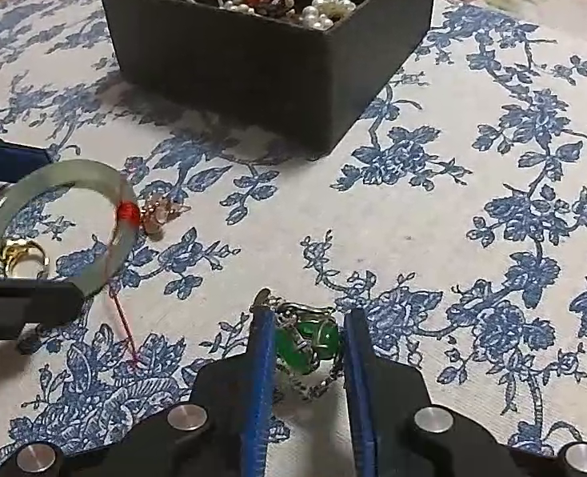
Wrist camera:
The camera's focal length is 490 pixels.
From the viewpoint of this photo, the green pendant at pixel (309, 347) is 5 inches away.
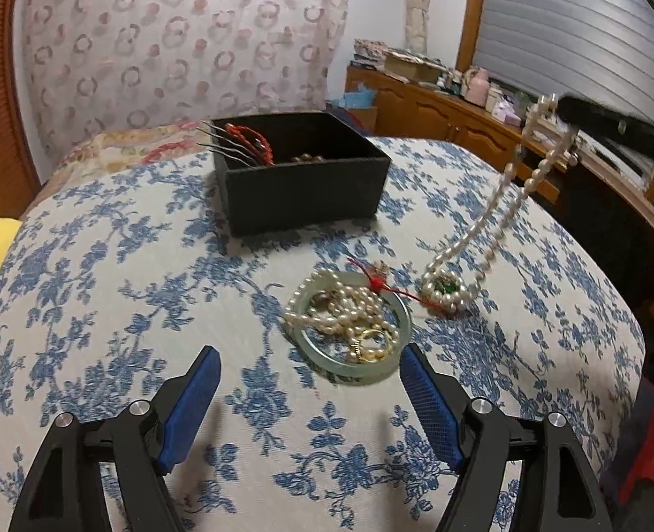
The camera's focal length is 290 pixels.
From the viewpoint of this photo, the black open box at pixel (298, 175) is 7 inches away.
